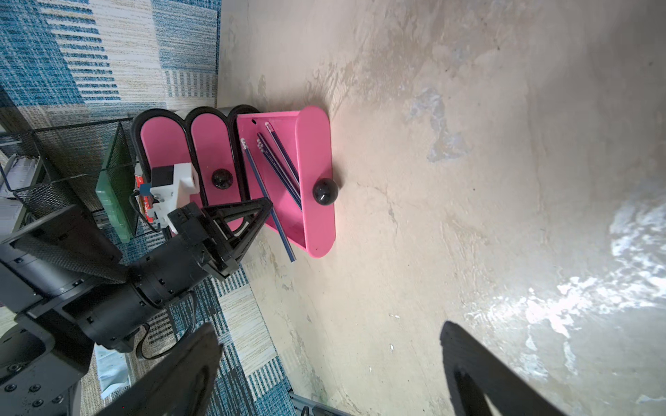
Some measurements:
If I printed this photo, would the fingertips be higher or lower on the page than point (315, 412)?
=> The fingertips are higher in the photo.
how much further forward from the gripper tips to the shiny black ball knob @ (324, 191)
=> Around 18.6 cm forward.
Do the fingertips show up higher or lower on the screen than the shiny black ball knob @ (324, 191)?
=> The fingertips are lower in the camera image.
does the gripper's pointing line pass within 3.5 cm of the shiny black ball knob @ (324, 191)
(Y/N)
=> Y
